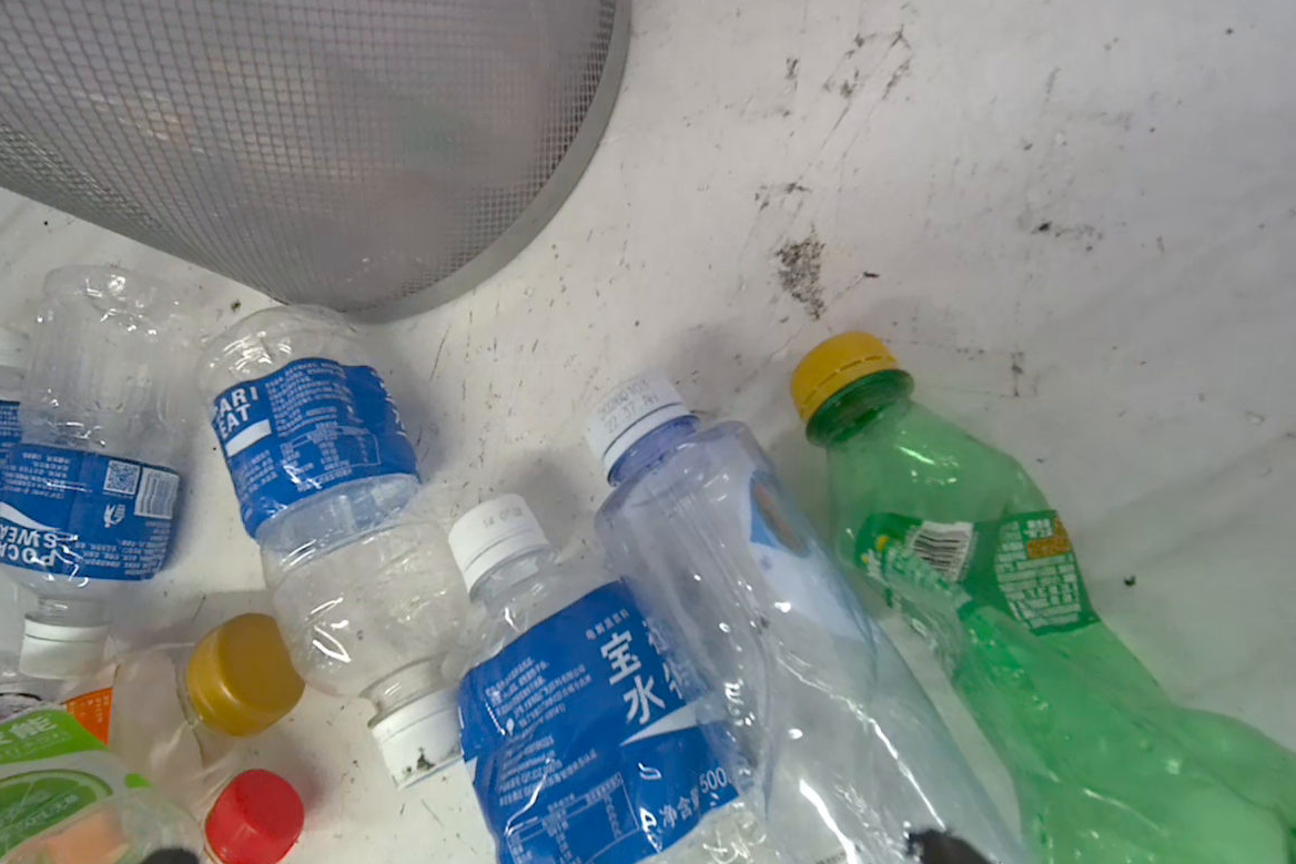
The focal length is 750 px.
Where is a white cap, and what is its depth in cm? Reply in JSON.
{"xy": [646, 403], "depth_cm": 22.5}
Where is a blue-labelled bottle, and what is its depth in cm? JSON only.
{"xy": [853, 759], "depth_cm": 17.9}
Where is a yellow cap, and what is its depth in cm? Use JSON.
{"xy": [240, 676], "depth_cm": 26.7}
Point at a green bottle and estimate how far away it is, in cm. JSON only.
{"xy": [1186, 827], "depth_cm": 13.7}
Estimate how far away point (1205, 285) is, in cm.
20.8
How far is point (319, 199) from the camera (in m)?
0.226
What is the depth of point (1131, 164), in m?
0.220
